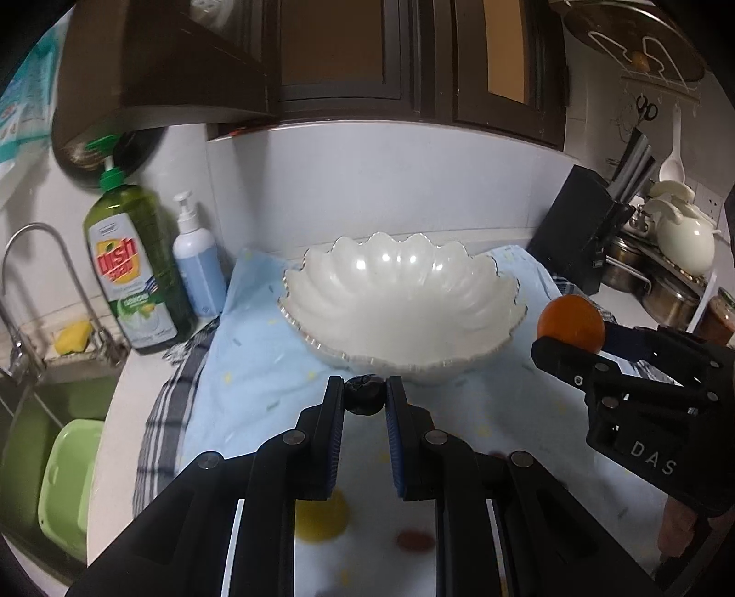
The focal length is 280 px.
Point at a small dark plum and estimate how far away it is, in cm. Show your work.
Location: (364, 395)
Opposite edges: (364, 374), (364, 415)
Size in the image = 415 − 374 = 41 px
Real size ≈ 1.8 cm
Depth = focal length × real size / size in the image = 280 × 1.8 / 41 = 12.3 cm
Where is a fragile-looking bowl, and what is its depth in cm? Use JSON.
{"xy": [478, 312], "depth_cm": 34.3}
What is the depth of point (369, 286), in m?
0.416
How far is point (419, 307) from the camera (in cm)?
38.0
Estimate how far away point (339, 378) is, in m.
0.121
